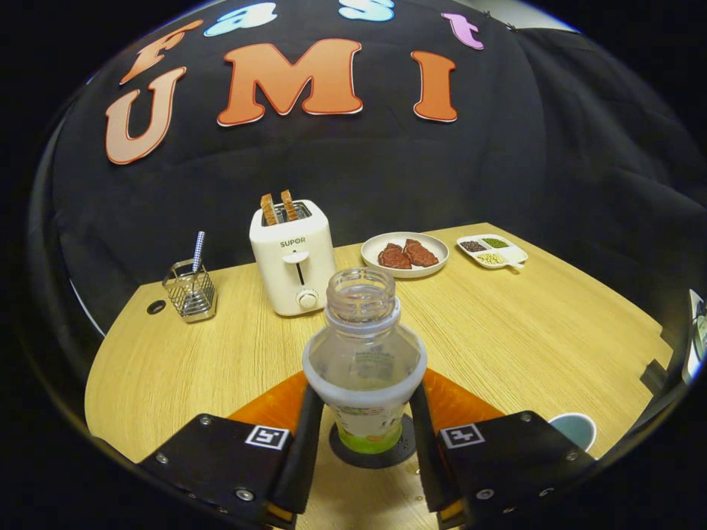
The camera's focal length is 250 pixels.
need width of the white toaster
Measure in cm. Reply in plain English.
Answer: The breadth of the white toaster is about 11.6cm.
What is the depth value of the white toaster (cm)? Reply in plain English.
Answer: The white toaster appears at a camera distance of 33.0cm.
